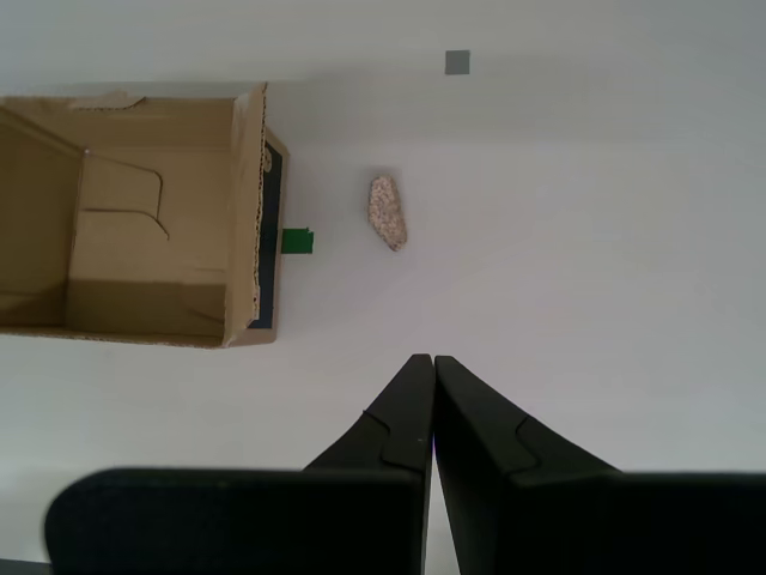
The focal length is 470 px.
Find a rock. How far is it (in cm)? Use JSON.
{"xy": [387, 216], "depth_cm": 42.1}
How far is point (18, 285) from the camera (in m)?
0.425
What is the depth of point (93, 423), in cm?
47.4
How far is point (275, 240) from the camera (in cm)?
44.7
